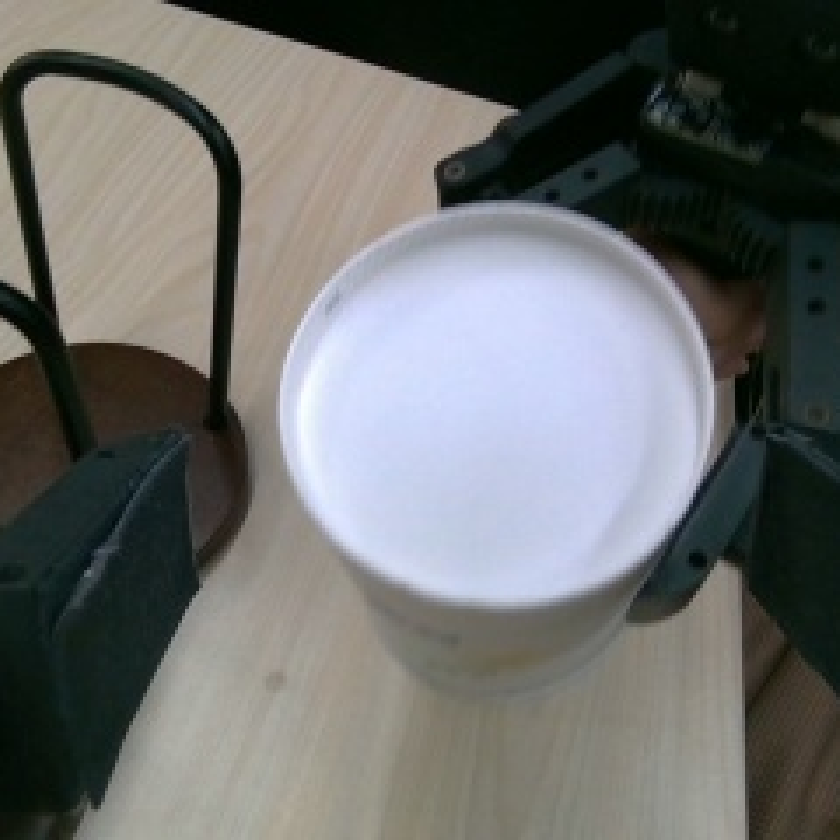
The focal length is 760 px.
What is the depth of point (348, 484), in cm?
9.4
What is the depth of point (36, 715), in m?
0.06
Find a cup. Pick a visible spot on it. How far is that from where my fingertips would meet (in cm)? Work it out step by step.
Where the fingertips would meet: pixel (464, 470), depth ~ 11.4 cm
Cup: pixel (498, 376), depth ~ 9.6 cm
Forward = object depth - fingertip depth = 9.6 - 11.4 = -1.8 cm
Right of the fingertips ~ 0.3 cm
Down from the fingertips ~ -1.3 cm
Distance = sqrt(forward**2 + right**2 + down**2) = sqrt((-1.8)**2 + 0.3**2 + (-1.3)**2) = 2.2 cm
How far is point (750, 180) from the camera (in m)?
0.16
